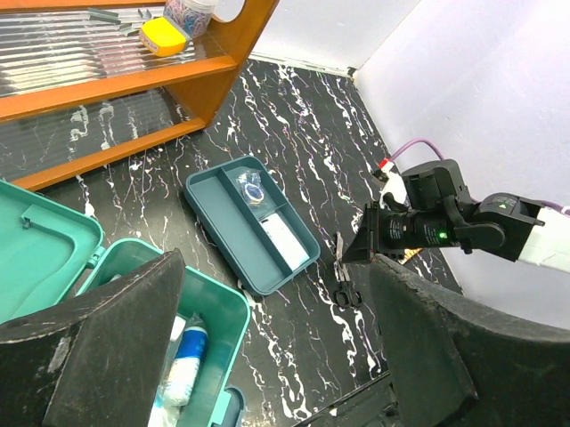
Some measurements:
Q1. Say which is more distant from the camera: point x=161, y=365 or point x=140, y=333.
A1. point x=161, y=365

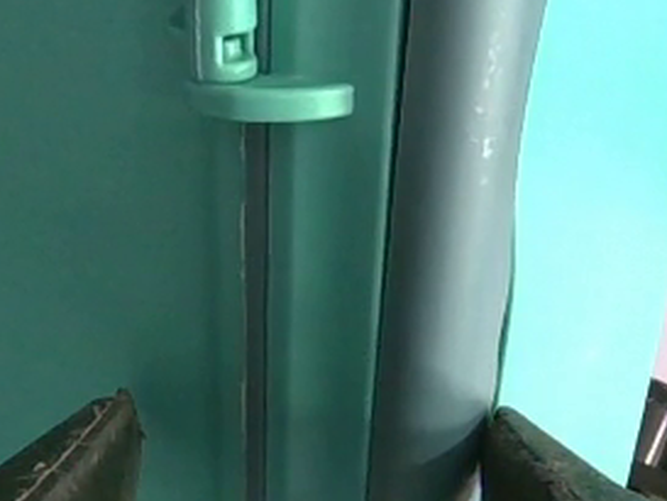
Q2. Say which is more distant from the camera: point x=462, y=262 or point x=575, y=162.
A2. point x=575, y=162

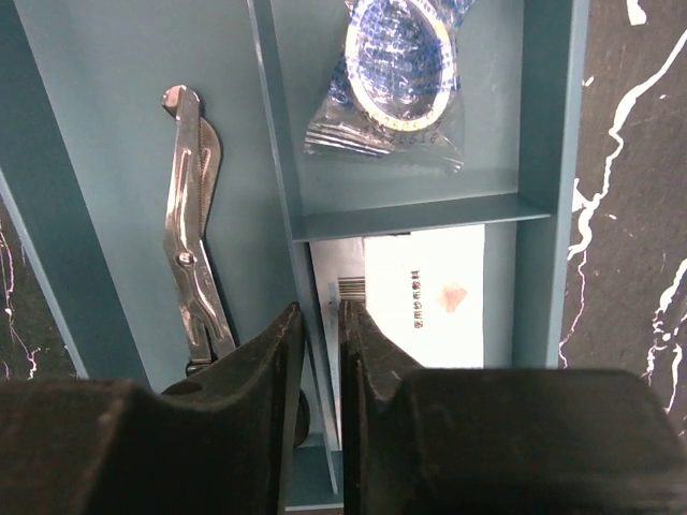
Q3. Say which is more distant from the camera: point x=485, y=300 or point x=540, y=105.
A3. point x=485, y=300

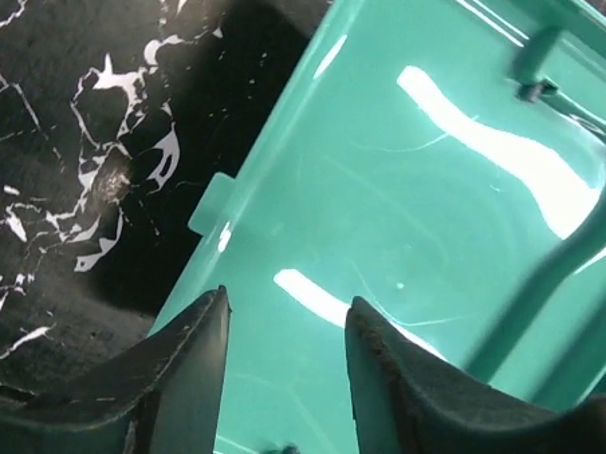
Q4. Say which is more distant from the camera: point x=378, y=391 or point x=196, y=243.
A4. point x=196, y=243

